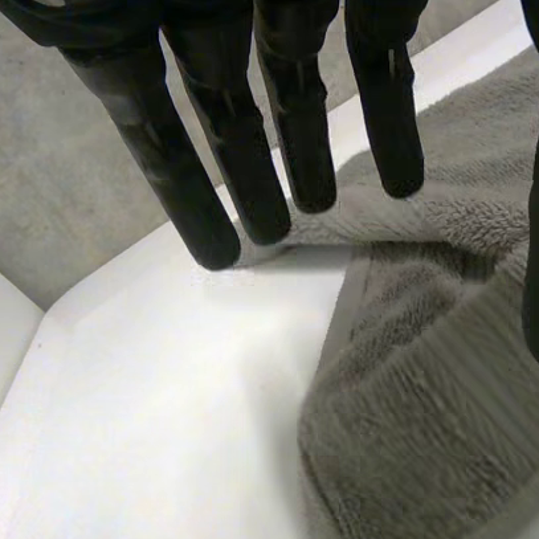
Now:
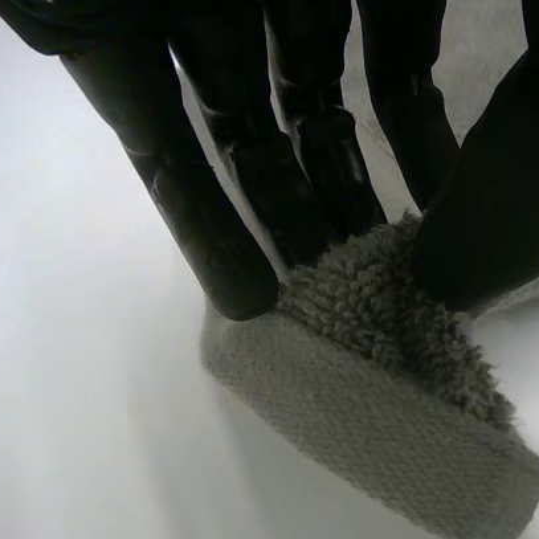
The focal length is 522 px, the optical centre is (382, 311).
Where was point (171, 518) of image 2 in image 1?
out of view
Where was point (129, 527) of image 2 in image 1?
out of view
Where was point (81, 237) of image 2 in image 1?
[244, 525]
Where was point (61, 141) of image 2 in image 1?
[222, 368]
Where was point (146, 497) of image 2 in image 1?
out of view
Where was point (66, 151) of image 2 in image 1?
[227, 382]
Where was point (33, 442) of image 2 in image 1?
out of view
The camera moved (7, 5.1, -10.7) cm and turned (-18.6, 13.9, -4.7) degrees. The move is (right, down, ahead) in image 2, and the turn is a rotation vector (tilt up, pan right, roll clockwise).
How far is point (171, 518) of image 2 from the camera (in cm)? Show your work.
Same point in image 1: out of view, so can't triangulate
Depth ≈ 20.2 cm
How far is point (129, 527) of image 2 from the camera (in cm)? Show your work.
Same point in image 1: out of view, so can't triangulate
Depth ≈ 20.4 cm
